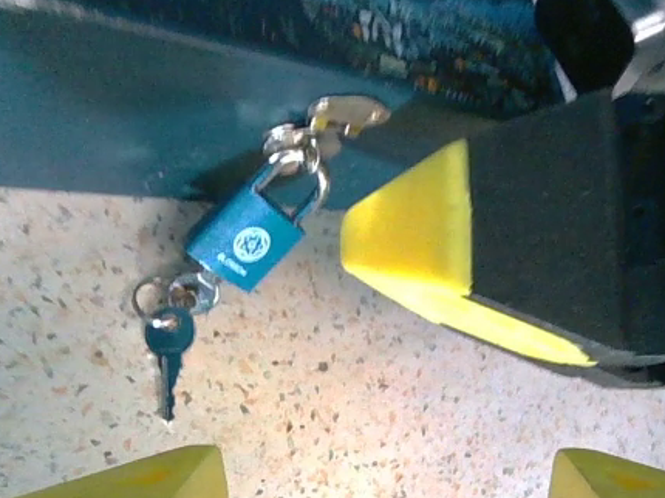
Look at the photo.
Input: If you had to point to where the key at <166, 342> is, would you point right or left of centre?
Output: left
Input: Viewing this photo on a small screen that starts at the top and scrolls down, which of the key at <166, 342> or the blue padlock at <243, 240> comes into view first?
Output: the blue padlock
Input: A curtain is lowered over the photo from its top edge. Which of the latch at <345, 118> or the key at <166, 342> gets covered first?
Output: the latch
